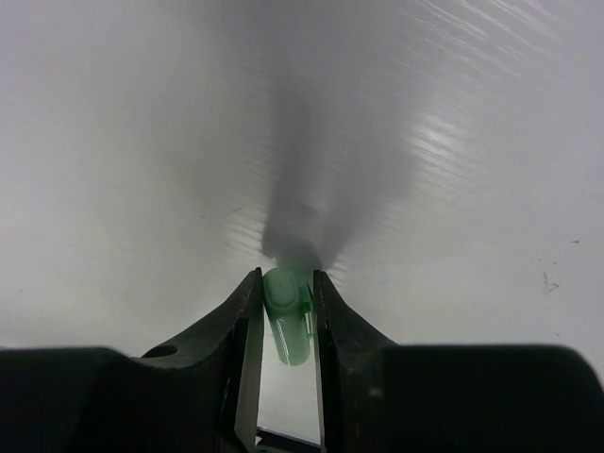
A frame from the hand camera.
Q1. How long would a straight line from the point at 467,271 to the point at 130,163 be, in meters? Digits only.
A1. 0.131

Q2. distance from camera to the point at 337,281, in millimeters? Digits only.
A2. 160

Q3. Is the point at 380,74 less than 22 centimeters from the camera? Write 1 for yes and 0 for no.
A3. 1

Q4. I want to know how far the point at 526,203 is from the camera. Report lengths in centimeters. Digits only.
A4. 11.6

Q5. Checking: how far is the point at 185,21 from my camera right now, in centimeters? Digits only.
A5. 9.5

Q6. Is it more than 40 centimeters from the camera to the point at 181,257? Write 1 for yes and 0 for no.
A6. 0

